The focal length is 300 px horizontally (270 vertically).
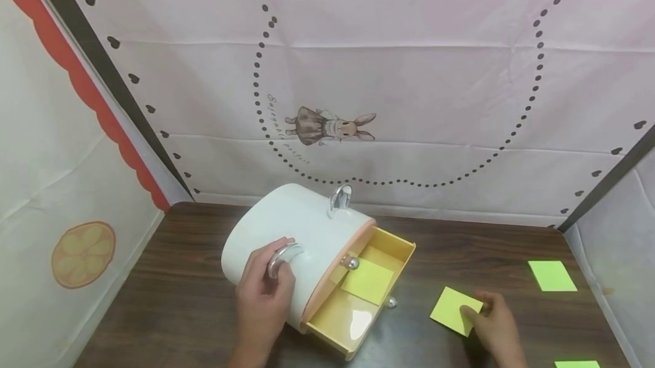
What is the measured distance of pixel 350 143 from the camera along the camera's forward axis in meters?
0.614

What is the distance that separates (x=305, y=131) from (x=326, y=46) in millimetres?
180

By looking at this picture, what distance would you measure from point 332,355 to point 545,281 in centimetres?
47.5

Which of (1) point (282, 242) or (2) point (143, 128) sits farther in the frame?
(2) point (143, 128)

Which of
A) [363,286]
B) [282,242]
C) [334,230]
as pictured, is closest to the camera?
[282,242]

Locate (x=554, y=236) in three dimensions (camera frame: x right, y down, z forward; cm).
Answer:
(55.1, 14.2, 70.3)

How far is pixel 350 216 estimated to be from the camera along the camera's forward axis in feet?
1.567

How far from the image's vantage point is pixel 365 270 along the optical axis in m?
0.550

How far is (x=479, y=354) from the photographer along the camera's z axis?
20.65 inches

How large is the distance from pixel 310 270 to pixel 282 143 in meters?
0.314

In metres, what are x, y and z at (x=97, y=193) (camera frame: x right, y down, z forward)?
(-0.418, 0.021, 0.567)

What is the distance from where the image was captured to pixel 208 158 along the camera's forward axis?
67.6cm

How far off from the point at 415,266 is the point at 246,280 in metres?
0.422

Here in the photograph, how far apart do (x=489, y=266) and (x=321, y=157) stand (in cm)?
45.9

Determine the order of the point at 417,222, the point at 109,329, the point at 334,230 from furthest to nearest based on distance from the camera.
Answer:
the point at 417,222, the point at 109,329, the point at 334,230

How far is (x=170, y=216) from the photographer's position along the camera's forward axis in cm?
78.6

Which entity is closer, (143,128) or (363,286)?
(363,286)

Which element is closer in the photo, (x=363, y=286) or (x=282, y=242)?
(x=282, y=242)

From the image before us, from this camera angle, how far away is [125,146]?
63.1cm

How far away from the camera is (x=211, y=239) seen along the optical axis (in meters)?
0.728

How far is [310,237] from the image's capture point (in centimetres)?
43.4

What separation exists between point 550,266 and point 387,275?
1.270 ft

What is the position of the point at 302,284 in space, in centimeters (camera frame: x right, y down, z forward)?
(-3.4, 15.3, 40.7)
